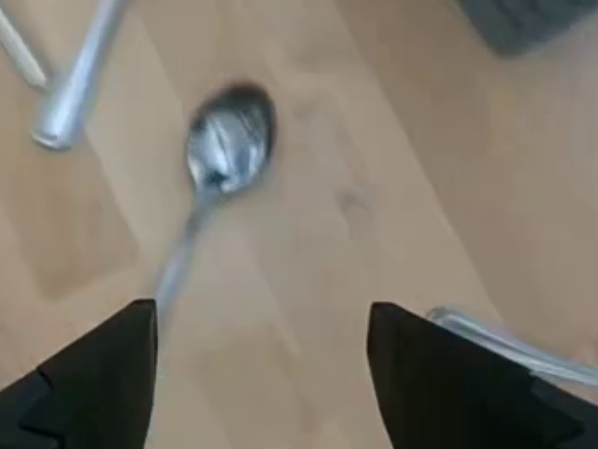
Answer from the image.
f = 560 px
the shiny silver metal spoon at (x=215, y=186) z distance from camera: 26 cm
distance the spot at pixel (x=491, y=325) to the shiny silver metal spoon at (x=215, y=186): 15 cm
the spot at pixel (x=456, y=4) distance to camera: 30 cm
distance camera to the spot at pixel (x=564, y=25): 27 cm
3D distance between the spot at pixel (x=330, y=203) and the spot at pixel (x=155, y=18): 12 cm
